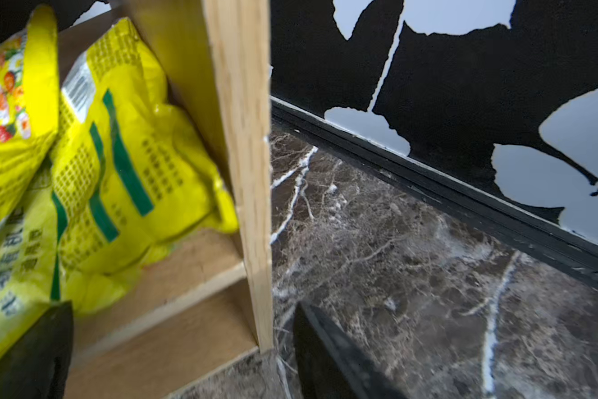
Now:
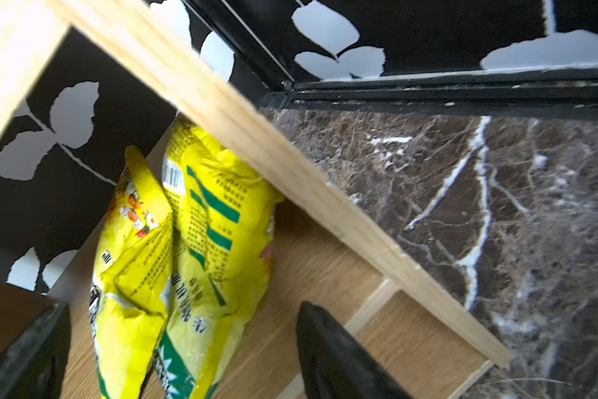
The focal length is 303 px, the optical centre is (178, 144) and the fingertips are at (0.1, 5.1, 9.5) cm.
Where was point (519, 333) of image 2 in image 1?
[277, 297]
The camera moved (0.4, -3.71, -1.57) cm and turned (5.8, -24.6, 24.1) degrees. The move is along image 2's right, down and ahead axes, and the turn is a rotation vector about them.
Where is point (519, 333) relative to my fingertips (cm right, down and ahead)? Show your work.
In image 1: (277, 297)
Lens distortion: small, but non-square pixels can throw off triangulation
Estimated depth ≈ 19.9 cm
Right of the camera ≈ 22.5 cm
Down from the camera ≈ 11.6 cm
From the fingertips = (right, down, depth) - fingertips = (22.5, 11.6, 19.9) - (0.1, 5.1, 9.5) = (22.4, 6.5, 10.4) cm
If I closed now, would that point be between the fingertips? no
